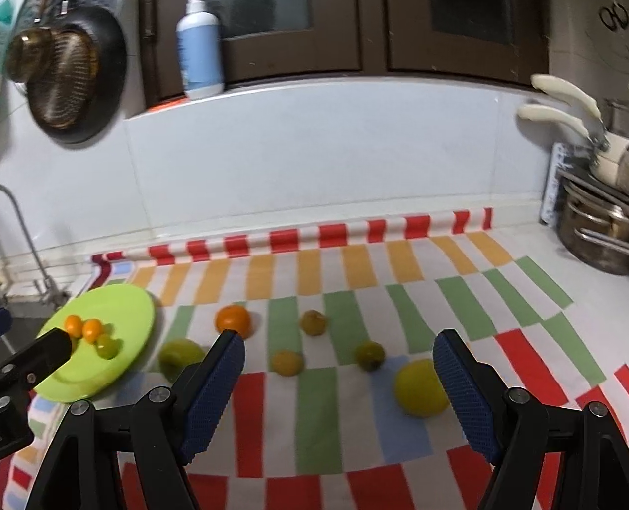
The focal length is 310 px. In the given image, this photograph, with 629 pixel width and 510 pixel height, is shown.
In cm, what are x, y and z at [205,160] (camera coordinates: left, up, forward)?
(16.2, 13.7, 41.6)

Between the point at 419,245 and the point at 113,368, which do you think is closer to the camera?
the point at 113,368

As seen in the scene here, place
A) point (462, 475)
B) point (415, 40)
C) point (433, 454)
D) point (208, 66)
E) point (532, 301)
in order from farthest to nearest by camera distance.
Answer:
point (415, 40) > point (208, 66) > point (532, 301) > point (433, 454) > point (462, 475)

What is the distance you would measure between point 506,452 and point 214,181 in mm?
459

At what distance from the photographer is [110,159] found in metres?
0.40

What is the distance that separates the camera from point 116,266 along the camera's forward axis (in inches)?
18.62

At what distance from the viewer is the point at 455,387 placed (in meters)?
0.08

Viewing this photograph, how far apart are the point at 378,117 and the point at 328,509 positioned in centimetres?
45.5

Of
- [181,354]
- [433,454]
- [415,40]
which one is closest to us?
[433,454]

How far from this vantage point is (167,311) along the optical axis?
0.38 metres

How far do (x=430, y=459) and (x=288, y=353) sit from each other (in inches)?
6.25

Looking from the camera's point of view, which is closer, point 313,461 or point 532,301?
point 313,461

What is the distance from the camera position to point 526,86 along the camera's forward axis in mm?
421

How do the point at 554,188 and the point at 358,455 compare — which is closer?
the point at 358,455

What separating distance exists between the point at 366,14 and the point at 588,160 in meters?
0.49

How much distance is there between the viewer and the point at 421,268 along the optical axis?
0.41 m

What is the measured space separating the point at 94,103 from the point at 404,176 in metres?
0.49

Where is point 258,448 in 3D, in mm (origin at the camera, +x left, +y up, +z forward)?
(49, -159, 213)

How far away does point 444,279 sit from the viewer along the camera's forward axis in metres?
0.38

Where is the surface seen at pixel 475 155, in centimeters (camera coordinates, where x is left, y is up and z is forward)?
(-26.1, 16.3, 43.2)

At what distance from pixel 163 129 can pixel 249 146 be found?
0.14m

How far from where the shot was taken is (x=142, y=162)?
407 mm

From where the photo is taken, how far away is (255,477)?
0.19 m
